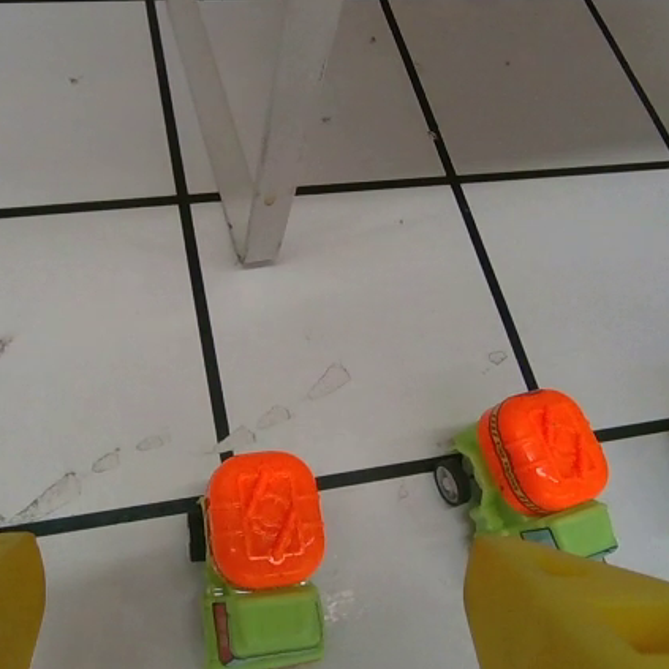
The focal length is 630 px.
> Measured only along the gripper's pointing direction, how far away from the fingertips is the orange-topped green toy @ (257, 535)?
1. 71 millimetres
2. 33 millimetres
2.
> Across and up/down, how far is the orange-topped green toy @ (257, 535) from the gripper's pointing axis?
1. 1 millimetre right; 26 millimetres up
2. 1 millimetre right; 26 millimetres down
2.
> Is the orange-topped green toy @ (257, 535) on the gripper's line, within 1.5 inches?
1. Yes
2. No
1.
